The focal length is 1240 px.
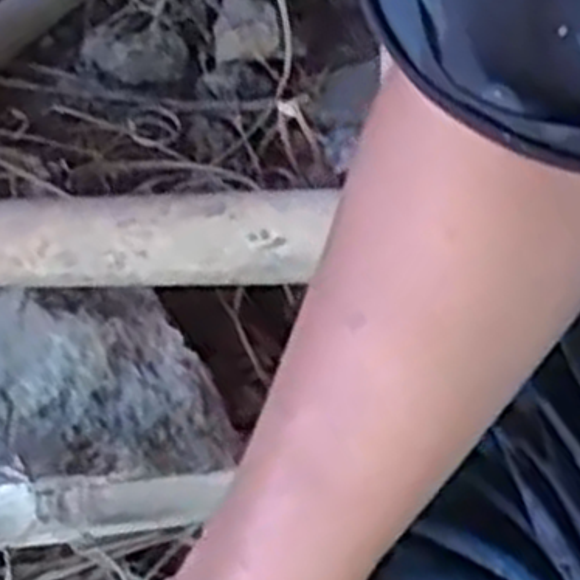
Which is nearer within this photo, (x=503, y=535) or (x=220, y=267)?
(x=503, y=535)

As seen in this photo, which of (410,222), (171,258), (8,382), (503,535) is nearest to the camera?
(410,222)

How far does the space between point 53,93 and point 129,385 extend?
337mm

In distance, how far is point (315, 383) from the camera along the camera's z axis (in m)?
0.35

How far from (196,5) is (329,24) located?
0.12 m

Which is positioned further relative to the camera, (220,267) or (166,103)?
(166,103)

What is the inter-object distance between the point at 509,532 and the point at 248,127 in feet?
1.69

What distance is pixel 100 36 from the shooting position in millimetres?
947

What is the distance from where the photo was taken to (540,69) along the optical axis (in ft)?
0.97

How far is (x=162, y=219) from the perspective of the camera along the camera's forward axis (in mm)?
536

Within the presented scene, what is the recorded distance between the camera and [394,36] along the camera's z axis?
0.31 meters

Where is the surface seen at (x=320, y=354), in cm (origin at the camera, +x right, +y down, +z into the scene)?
(0.9, 1.8, 35.2)

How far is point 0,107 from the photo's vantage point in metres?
0.90

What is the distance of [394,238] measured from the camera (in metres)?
0.35

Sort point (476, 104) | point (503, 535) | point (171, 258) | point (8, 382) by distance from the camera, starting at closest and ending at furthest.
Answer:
point (476, 104) < point (503, 535) < point (171, 258) < point (8, 382)

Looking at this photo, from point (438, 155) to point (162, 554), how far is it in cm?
36.8

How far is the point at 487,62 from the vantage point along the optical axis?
0.29 m

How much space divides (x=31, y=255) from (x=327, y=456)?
24.8cm

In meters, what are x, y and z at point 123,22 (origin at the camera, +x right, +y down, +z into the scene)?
(-0.129, -0.207, 0.951)

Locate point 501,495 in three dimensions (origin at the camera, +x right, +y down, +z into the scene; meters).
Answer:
(0.067, 0.065, 0.398)

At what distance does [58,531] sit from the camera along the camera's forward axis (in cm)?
57.5

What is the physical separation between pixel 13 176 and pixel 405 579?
0.51m
